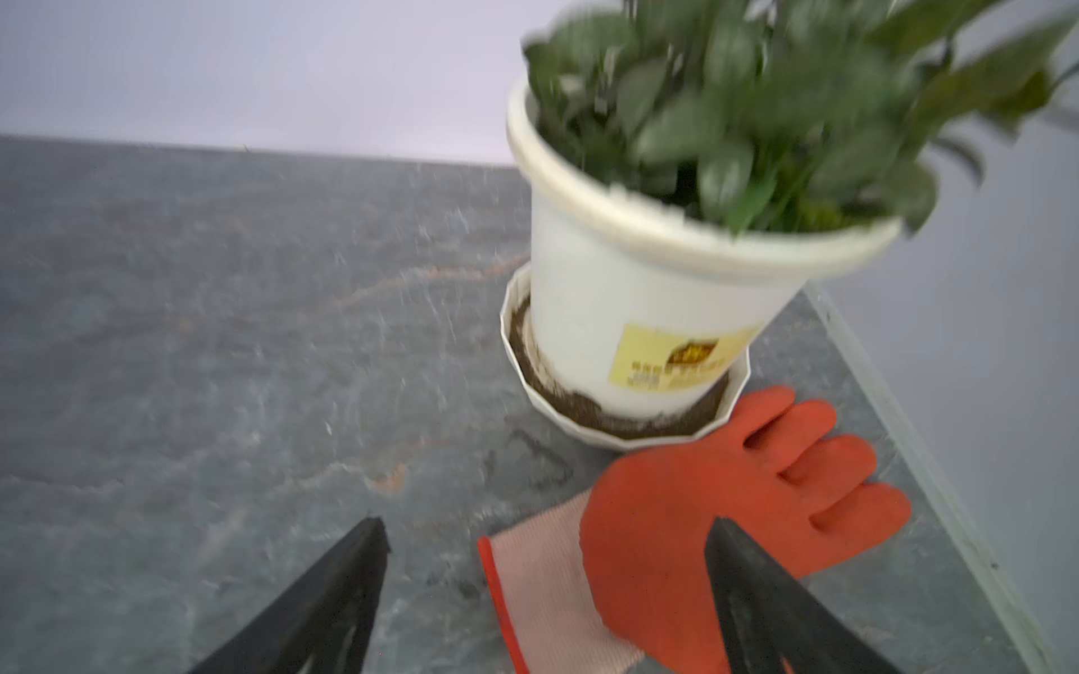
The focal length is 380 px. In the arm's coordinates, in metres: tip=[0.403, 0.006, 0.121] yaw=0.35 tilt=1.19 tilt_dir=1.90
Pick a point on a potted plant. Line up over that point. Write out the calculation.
Potted plant: at (642, 326)
Going straight down, the gripper lands at: (531, 597)
Gap right in the picture ≈ 0.043 m
Gap up in the picture ≈ 0.079 m
Picture right, in the arm's axes = (cos(yaw), sin(yaw)) = (cos(0.35), sin(0.35)) = (0.939, 0.343)
Picture up, in the arm's axes = (-sin(yaw), cos(yaw)) = (-0.343, 0.939)
Move = gap right × picture right + gap up × picture up = 0.043 × (0.939, 0.343) + 0.079 × (-0.343, 0.939) = (0.013, 0.089) m
New position = tip + move = (0.403, 0.006) + (0.013, 0.089) = (0.416, 0.095) m
Distance to move = √(0.013² + 0.089²) = 0.090 m
Already lined up (within 0.02 m)? 0.090 ≥ 0.02, so no
